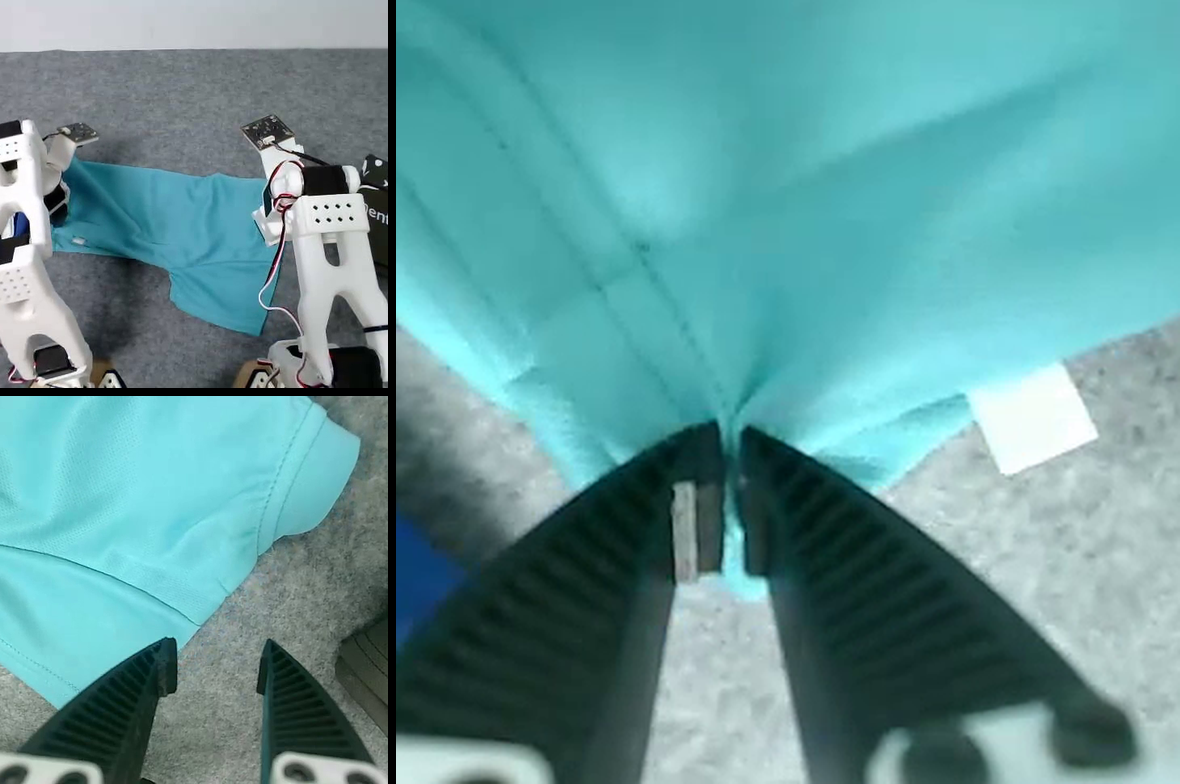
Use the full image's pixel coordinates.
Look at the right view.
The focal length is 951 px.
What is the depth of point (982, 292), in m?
0.131
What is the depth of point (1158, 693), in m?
0.201
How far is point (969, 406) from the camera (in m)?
0.148
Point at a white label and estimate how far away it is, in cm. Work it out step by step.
Location: (1033, 417)
Edge pixels: (984, 437), (1081, 396)
Apparent size = sqrt((1081 - 984)^2 + (437 - 396)^2) = 105 px
True size ≈ 1.8 cm
Depth = focal length * true size / apparent size = 951 * 1.8 / 105 = 16.3 cm
